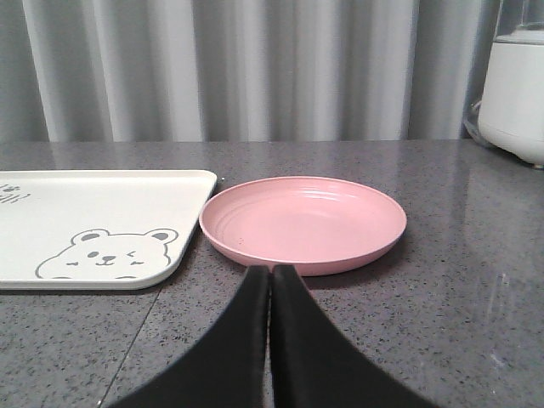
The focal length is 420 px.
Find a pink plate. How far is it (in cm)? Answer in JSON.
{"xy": [324, 225], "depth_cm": 42.6}
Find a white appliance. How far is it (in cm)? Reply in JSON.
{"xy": [511, 119], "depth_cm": 59.3}
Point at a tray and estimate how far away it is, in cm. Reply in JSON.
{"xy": [87, 229], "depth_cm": 43.4}
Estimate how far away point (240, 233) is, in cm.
41.5
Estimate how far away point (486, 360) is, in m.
0.263
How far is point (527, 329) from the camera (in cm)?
28.9
